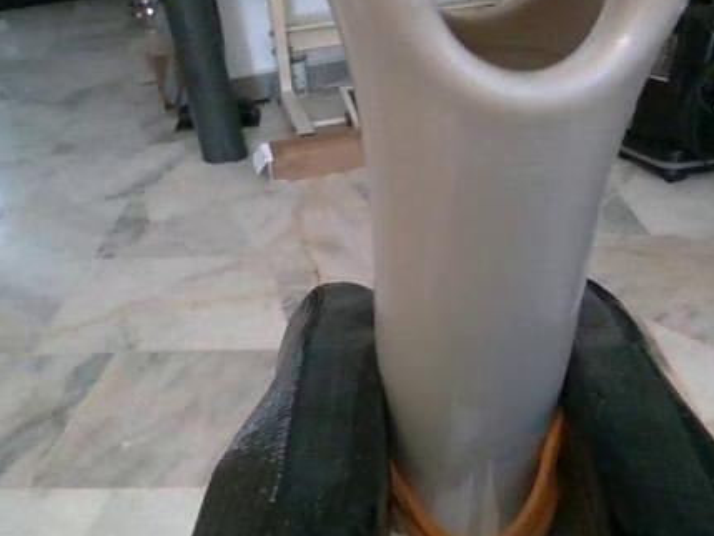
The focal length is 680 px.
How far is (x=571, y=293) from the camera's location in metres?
0.062

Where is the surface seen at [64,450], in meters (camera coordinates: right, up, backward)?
(-0.470, -0.293, -1.125)

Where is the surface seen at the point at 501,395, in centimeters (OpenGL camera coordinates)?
(1.4, -1.2, -6.4)

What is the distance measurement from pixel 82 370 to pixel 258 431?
1.308 metres

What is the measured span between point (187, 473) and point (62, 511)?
7.19 inches

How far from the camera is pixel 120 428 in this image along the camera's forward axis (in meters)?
1.148

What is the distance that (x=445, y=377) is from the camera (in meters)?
0.064

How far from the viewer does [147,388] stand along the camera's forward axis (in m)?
1.214

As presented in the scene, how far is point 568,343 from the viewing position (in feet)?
0.217

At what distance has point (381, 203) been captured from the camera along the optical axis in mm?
60

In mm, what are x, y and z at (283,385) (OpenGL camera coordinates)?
(-7, -12, -71)

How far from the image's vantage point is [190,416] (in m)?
1.156

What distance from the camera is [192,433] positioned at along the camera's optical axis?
1126 millimetres

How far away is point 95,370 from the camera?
49.80 inches
